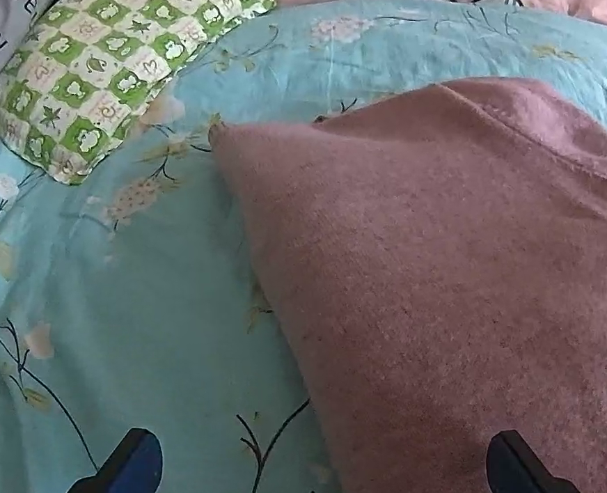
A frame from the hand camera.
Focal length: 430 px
green checked pillow (x, y) = 109,48
3D dist the surface at 371,250 to the surface at 131,404 (inches) = 5.2
distance between the surface at 127,424 and the surface at 385,60 (inches) = 15.5
turquoise floral quilt pixel = 53,333
